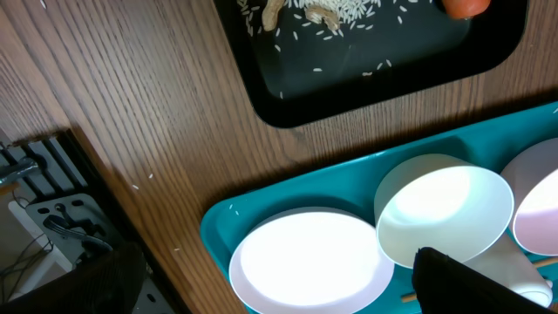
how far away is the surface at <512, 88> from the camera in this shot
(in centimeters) Roughly 25 centimeters.
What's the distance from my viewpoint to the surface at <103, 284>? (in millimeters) Roughly 74 millimeters.
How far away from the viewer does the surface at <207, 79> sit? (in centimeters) Roughly 24 centimeters.
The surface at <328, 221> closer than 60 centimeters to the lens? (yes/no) Yes.
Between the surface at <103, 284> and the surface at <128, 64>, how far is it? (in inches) Roughly 8 inches.
